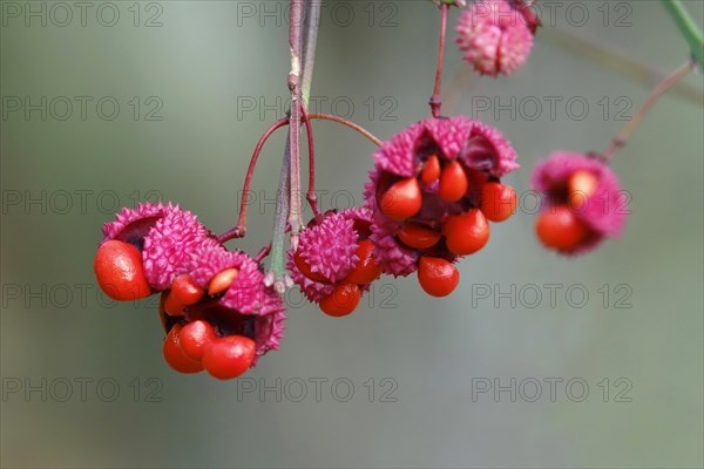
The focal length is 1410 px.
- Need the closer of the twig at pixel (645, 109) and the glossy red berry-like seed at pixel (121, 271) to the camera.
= twig
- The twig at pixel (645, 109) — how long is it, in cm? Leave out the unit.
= 1.2
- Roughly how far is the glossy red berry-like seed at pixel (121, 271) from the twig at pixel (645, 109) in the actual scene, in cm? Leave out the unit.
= 6.1
